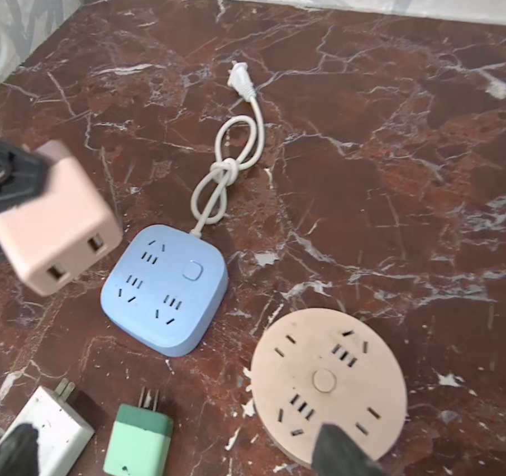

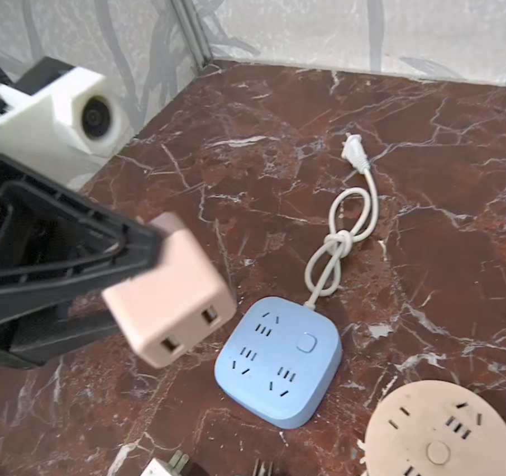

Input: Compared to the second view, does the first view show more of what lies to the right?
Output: yes
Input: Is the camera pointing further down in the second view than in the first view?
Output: no
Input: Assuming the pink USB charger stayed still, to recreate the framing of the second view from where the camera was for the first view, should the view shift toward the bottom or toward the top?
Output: toward the top
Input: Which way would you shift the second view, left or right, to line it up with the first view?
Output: left
